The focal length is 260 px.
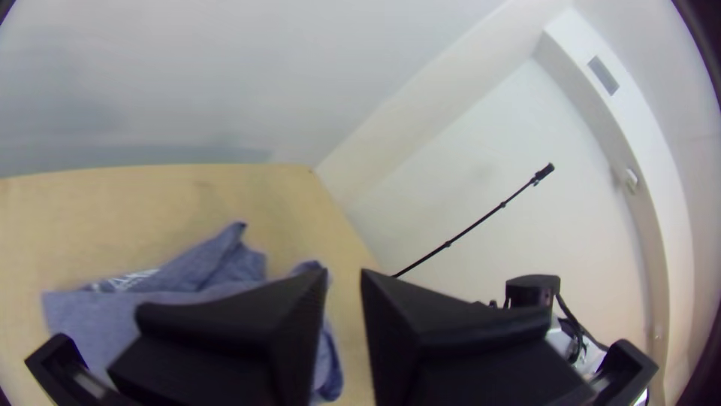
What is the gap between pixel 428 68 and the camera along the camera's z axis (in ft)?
2.495

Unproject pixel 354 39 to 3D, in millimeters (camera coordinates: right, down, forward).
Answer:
(25, -359, 470)

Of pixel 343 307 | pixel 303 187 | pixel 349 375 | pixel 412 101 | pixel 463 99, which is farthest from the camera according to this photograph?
pixel 463 99

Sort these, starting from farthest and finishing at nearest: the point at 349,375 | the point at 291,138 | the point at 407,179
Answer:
the point at 407,179
the point at 291,138
the point at 349,375

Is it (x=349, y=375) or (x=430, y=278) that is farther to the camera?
(x=430, y=278)

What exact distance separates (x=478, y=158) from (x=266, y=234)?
5.070 feet

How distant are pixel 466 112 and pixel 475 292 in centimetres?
123.4

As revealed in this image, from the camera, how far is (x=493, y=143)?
56.61 inches

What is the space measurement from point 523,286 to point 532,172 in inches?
61.03

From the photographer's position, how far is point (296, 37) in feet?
1.262

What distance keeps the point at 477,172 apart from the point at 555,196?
23.56 inches

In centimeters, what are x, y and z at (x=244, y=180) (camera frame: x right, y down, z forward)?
(-16.2, -4.6, 40.6)

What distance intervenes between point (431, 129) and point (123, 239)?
59.32 inches

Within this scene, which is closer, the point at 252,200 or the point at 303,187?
the point at 252,200

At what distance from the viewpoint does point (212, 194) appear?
0.336m

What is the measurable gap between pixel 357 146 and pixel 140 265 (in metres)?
0.905

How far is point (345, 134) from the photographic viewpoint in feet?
2.821

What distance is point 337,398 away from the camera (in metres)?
0.264

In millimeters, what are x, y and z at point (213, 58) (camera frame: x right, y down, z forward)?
(-202, -235, 321)

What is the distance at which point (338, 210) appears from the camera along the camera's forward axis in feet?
1.891

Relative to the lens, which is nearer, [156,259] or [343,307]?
[156,259]

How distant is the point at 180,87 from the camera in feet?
1.064

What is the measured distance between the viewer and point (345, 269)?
1.505ft
